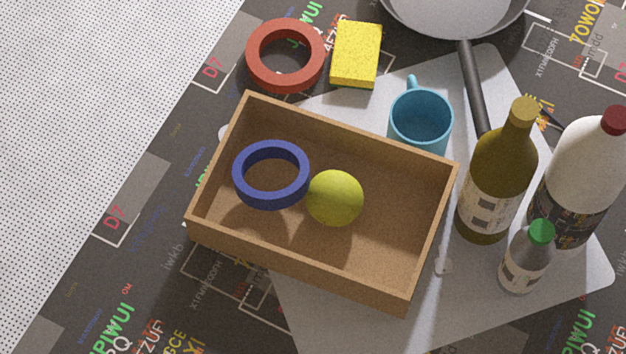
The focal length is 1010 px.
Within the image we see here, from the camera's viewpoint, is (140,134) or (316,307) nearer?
(316,307)

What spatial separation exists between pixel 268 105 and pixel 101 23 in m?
1.01

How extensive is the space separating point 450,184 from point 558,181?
168 millimetres

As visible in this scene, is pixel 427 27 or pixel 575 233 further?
pixel 427 27

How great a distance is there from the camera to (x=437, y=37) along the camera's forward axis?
1419mm

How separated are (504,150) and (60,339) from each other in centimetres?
60.1

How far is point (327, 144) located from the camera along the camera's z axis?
1383 millimetres

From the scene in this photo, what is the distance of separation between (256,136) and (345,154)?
0.415 feet

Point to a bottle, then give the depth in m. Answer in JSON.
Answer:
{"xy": [498, 176], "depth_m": 1.157}

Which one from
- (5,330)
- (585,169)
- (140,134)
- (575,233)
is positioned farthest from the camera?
(140,134)

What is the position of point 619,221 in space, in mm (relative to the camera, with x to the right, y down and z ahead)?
(409, 60, 1347)

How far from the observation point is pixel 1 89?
7.108ft

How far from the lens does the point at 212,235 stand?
50.55 inches

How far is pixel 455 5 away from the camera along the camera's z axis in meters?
1.49

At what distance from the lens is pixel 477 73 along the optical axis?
1.38 m

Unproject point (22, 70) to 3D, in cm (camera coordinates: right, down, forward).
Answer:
(-62.9, -23.1, 218.7)

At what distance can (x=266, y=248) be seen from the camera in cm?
124.8

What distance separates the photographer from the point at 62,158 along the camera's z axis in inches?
82.53
